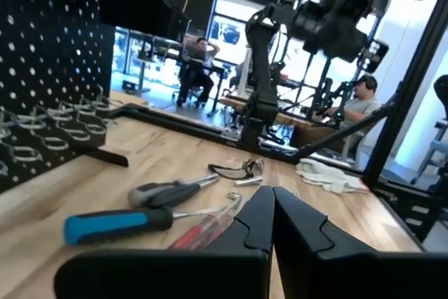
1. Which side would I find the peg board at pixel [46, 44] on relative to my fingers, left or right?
left
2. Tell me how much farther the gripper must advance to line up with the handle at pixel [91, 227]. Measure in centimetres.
15.2 centimetres
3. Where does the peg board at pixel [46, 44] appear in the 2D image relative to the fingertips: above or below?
above
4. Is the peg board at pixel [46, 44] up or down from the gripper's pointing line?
up
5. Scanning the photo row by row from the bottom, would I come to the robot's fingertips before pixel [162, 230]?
no
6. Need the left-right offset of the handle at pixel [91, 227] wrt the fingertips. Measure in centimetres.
left by 18.2 centimetres
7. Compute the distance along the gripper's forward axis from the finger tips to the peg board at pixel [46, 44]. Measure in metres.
0.240 metres
